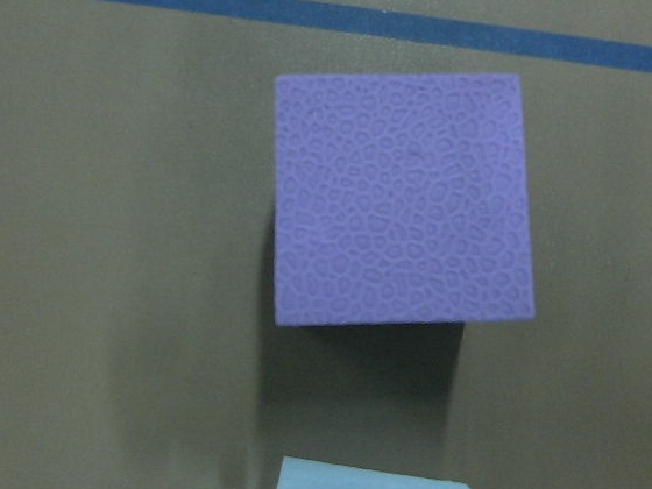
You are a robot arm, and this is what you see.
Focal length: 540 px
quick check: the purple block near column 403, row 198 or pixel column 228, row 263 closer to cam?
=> The purple block near column 403, row 198
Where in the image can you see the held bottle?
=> Not found
